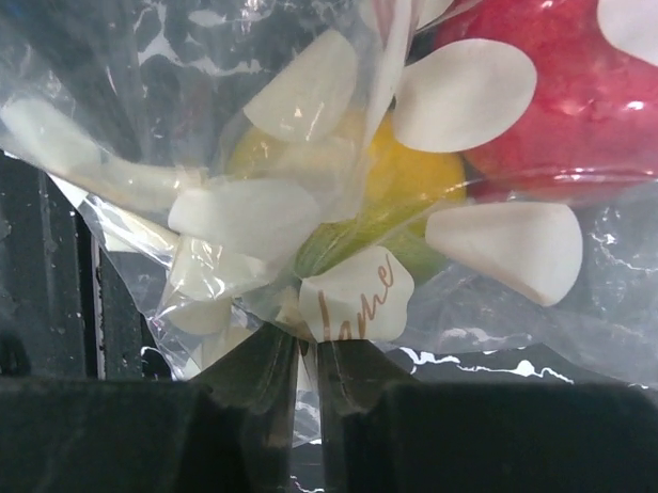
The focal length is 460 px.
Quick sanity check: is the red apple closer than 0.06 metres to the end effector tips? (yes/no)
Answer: No
